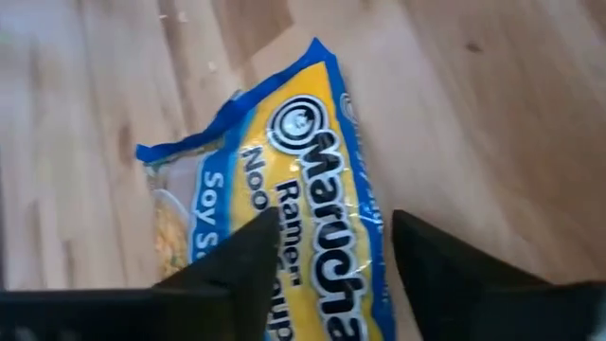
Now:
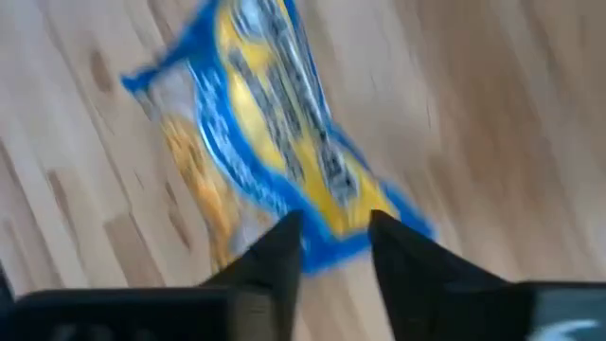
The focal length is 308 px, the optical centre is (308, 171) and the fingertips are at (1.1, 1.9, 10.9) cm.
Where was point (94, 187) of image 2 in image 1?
[98, 259]
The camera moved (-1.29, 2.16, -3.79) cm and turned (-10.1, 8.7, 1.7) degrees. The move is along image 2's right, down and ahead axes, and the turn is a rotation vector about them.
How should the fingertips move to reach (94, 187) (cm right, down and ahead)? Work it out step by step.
In image 1: (98, 259)
Lens distortion: small
With the camera's turn undone = (98, 259) rotated by (10.1, -8.7, -1.7) degrees = (34, 217)
Parallax in x = 34 - 94 = -60 px
Pixels from centre = 34 - 308 = -274 px
Depth = (focal length * move right - pixels from centre * move ahead) / parallax = (308 * (-1.29) - (-274) * (-3.79)) / (-60) = (-397.32 - 1038.46) / (-60) = -1435.78 / (-60) = 23.9 cm
Right of the camera ~ -16.9 cm
Down from the camera ~ 1.2 cm
From the fingertips = (right, down, depth) - fingertips = (-16.9, 1.2, 23.9) - (1.1, 1.9, 10.9) = (-18.0, -0.7, 13.0) cm
Between the fingers? no
